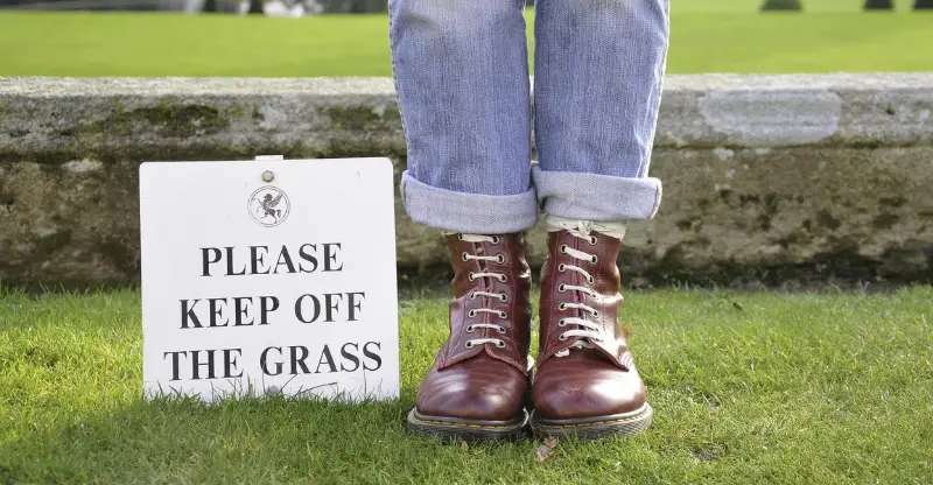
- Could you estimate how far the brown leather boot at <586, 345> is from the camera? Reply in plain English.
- It's about 4.5 ft away.
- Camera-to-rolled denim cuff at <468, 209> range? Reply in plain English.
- 4.5 ft, roughly.
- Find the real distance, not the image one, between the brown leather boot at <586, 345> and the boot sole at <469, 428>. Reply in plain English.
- They're about 0.5 ft apart.
